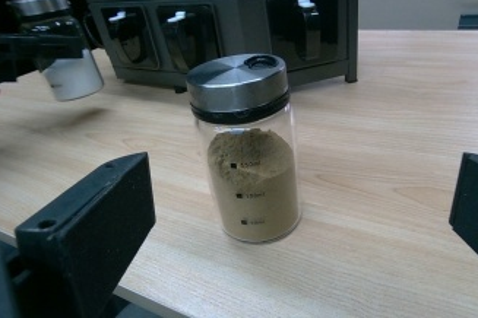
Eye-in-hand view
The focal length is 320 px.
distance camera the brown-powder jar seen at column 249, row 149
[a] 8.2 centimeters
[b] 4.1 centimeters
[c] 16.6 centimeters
c

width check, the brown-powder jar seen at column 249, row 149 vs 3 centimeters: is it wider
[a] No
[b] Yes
b

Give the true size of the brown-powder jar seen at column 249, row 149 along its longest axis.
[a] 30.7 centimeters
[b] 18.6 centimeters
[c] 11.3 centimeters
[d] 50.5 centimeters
c

